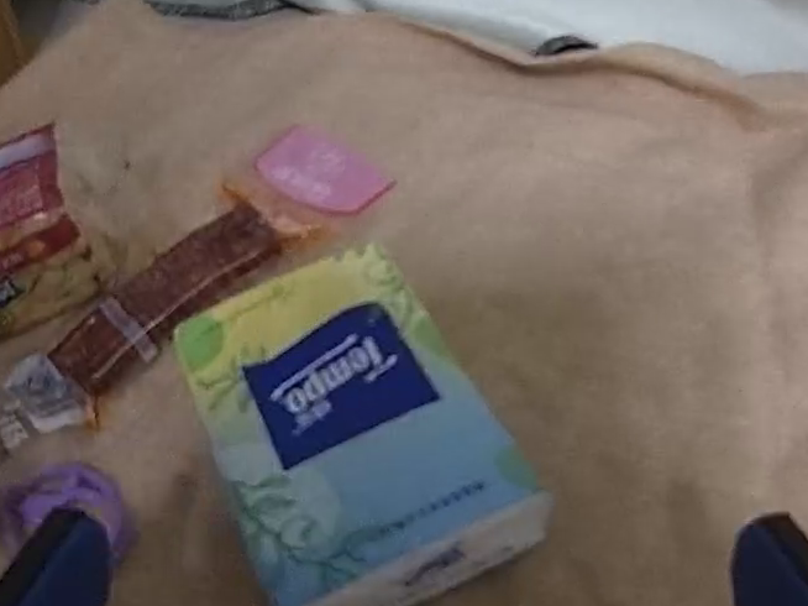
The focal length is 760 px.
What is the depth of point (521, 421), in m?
0.16
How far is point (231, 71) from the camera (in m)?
0.27
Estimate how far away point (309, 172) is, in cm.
22.0
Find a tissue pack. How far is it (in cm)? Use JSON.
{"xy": [357, 434], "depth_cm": 13.3}
